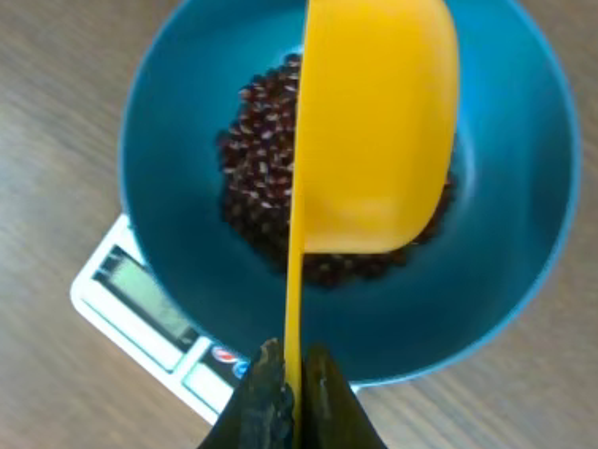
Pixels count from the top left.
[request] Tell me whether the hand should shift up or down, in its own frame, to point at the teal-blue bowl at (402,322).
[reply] down
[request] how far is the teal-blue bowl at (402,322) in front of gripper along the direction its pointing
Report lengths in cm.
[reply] ~10.1 cm
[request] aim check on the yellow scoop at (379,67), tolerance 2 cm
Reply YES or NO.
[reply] NO
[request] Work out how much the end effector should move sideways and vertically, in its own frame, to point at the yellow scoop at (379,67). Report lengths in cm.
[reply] right 1.6 cm / up 4.8 cm
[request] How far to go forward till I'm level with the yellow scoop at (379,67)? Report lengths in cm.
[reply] ~3.0 cm
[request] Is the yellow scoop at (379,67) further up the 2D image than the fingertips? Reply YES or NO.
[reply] YES
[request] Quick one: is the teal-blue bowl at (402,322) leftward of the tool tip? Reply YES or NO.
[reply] NO
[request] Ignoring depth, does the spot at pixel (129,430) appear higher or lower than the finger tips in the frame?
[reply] lower
